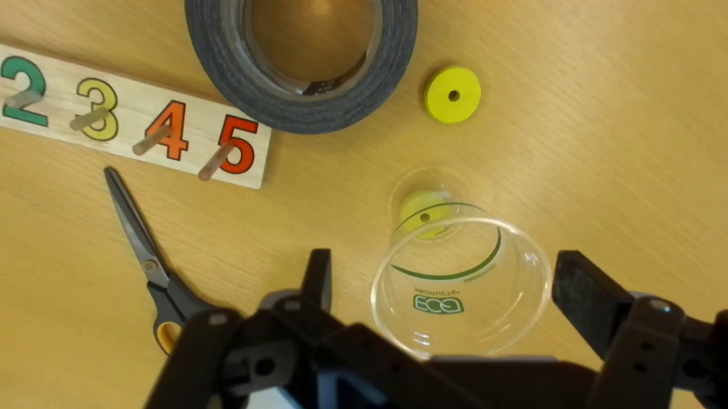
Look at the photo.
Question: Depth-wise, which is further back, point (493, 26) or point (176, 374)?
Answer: point (493, 26)

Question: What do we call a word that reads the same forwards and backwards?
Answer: A palindrome

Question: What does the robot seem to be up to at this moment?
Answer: Reaching to grasp the clear cup

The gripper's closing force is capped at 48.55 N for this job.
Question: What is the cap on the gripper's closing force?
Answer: The closing force is capped at 48.55 N.

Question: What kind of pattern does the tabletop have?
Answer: A light wood grain

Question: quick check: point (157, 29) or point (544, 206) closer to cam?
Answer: point (157, 29)

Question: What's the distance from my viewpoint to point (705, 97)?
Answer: approximately 11.1in

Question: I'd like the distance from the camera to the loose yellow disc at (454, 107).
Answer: approximately 10.7in

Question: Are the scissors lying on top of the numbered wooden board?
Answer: No, they're beside it

